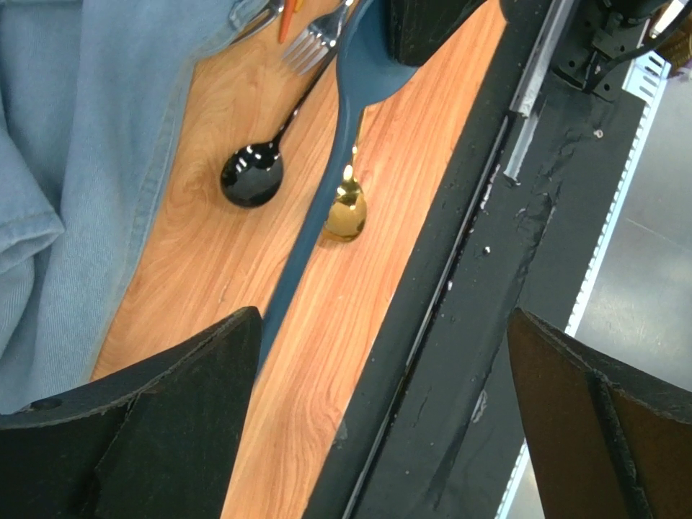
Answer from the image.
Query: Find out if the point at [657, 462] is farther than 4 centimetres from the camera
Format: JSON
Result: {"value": true}
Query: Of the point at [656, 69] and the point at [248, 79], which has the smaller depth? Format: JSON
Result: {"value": "point at [248, 79]"}
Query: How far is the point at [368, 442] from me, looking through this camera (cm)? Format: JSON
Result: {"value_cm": 37.0}
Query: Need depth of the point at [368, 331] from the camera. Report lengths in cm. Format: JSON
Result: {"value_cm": 36.3}
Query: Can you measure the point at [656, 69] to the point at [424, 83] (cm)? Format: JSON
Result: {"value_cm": 23.6}
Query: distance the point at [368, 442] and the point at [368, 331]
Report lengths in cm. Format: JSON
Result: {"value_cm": 9.1}
